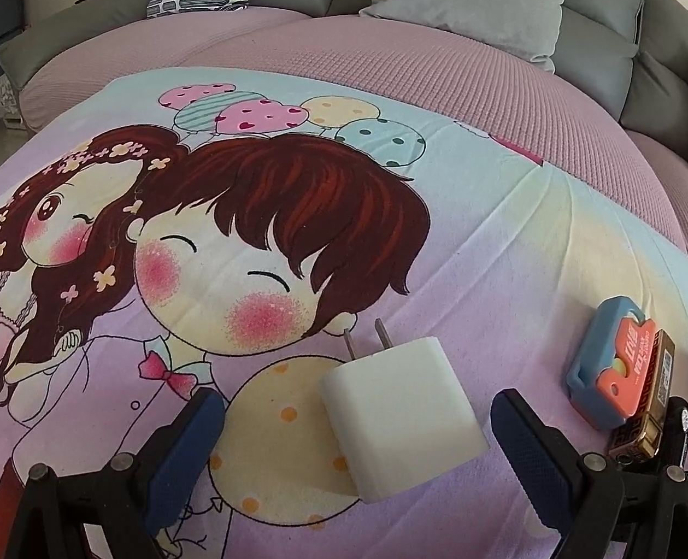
[INFO] closer one (pixel (464, 218), pixel (617, 339)): pixel (617, 339)
[INFO] closer to camera (pixel (609, 240) vs pixel (122, 526)): pixel (122, 526)
[INFO] pixel (111, 387) depth estimate: 0.105m
[INFO] direct distance pixel (311, 408)–pixel (617, 339): 0.139m
[INFO] pixel (208, 351) depth estimate: 0.120m
[INFO] estimated depth of pixel (311, 408): 0.112m
